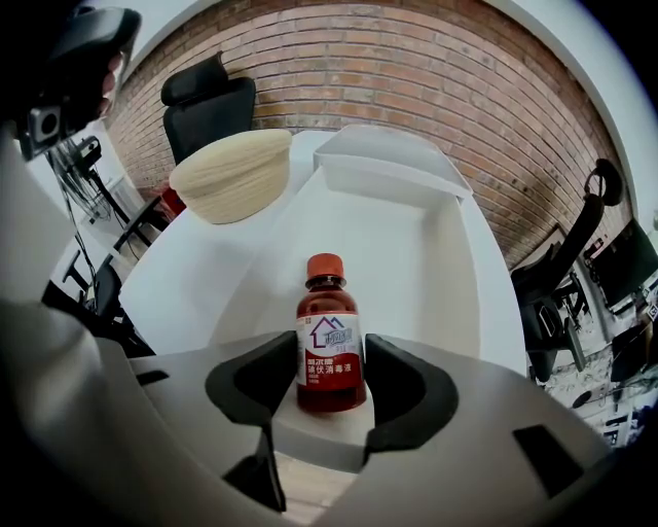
From where this photo was taken, how far away is the label in inches? 3.4 inches
Give the pixel coordinates of the orange-red cap. (x=325, y=267)
Say the depth of the spot at (x=414, y=170). Give it in inches. 6.0 inches
Which would the camera see as farther away: the spot at (x=343, y=231) or the spot at (x=313, y=302)? the spot at (x=343, y=231)
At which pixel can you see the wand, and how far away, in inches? not visible
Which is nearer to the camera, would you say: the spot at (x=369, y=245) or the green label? can't see any green label
